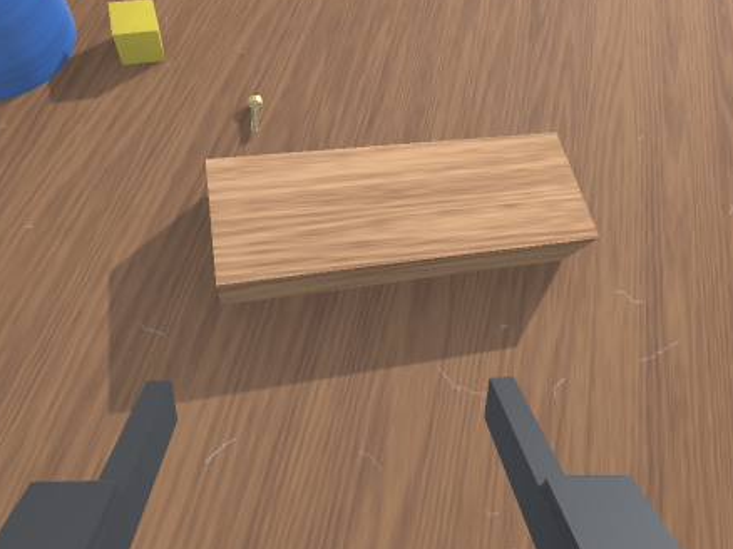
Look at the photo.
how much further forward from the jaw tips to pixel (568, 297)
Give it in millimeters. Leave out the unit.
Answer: 122
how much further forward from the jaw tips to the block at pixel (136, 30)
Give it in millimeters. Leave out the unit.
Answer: 177
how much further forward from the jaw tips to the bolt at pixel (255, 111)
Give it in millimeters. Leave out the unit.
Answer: 172
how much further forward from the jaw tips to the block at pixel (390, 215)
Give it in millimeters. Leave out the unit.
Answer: 110
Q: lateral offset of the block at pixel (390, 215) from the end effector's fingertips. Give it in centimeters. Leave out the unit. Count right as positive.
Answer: +2.8
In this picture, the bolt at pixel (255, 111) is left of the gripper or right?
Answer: left
